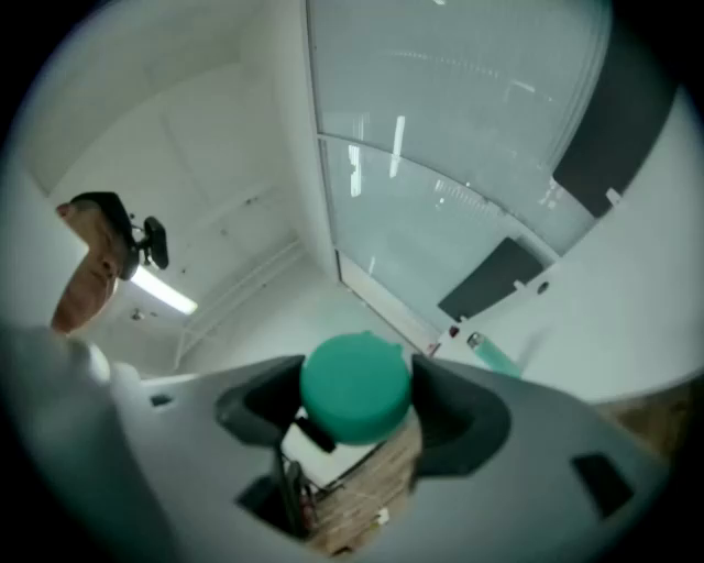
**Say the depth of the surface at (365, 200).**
I'd estimate 1.18 meters.

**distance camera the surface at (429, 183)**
0.74 meters, roughly.

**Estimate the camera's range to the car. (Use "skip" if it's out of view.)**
skip

